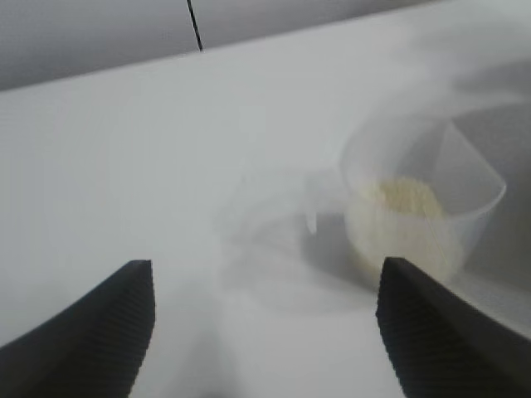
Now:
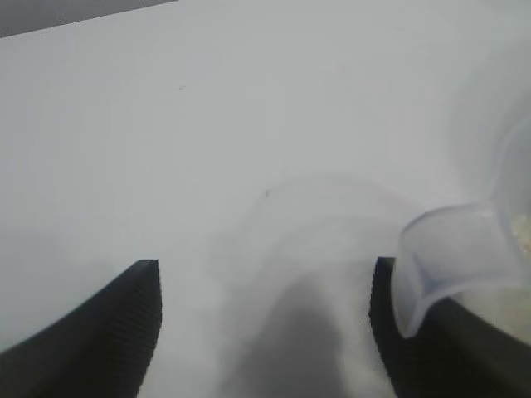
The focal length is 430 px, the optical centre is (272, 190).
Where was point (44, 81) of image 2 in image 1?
[82, 122]
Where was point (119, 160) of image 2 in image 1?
[143, 174]
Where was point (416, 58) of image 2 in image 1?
[344, 100]
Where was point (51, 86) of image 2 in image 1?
[88, 125]
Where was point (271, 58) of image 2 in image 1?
[246, 102]
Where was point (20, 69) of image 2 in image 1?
[62, 113]
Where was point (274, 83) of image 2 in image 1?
[248, 119]
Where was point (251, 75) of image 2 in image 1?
[232, 114]
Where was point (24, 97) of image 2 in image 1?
[69, 134]
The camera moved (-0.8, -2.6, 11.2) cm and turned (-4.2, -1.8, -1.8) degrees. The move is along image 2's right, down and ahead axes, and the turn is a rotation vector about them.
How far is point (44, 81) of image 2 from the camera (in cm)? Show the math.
In image 1: (82, 122)
Lens distortion: small
Corrected for the turn = (82, 122) rotated by (4.2, 1.8, 1.8) degrees = (98, 85)
Parallax in x = 98 − 44 = 54 px
Pixels from centre = 98 − 272 = -174 px
Depth = (focal length × move right − pixels from centre × move ahead) / parallax = (430 × (-0.8) − (-174) × 11.2) / 54 = (-344 − (-1948.8)) / 54 = 1604.8 / 54 = 29.7 cm
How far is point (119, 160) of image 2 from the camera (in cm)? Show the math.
In image 1: (143, 174)
Lens distortion: small
Corrected for the turn = (143, 174) rotated by (4.2, 1.8, 1.8) degrees = (158, 139)
Parallax in x = 158 − 119 = 39 px
Pixels from centre = 158 − 272 = -114 px
Depth = (focal length × move right − pixels from centre × move ahead) / parallax = (430 × (-0.8) − (-114) × 11.2) / 39 = (-344 − (-1276.8)) / 39 = 932.8 / 39 = 23.9 cm
